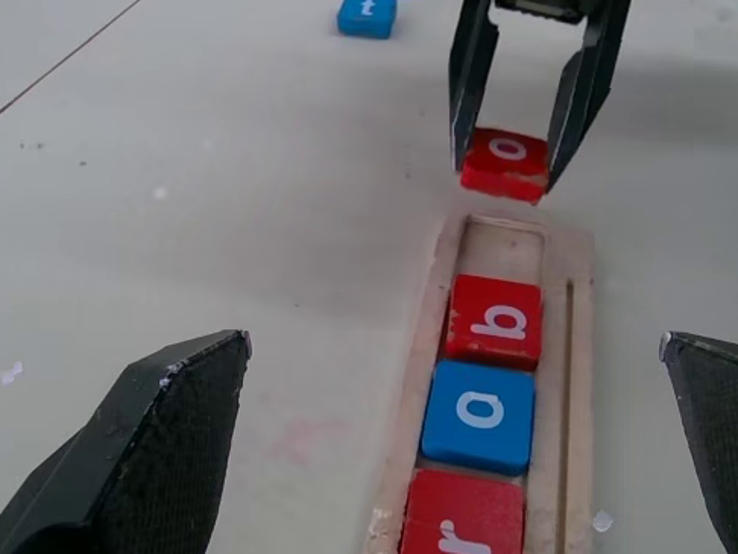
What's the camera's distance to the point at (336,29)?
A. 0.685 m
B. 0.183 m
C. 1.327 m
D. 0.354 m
D. 0.354 m

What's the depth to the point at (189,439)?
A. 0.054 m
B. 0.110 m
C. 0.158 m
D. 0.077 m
D. 0.077 m

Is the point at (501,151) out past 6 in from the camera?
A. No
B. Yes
B. Yes

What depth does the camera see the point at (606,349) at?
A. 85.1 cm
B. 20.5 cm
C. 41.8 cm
B. 20.5 cm

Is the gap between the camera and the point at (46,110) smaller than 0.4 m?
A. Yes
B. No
A. Yes

